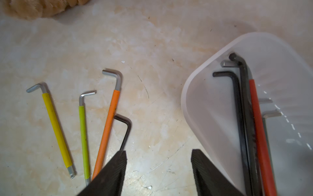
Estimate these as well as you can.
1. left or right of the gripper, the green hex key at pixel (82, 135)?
left
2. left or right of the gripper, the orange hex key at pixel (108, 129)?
left
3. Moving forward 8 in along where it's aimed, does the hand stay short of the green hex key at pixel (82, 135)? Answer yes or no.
no
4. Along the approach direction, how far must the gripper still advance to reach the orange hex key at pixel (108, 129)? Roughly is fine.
4 in
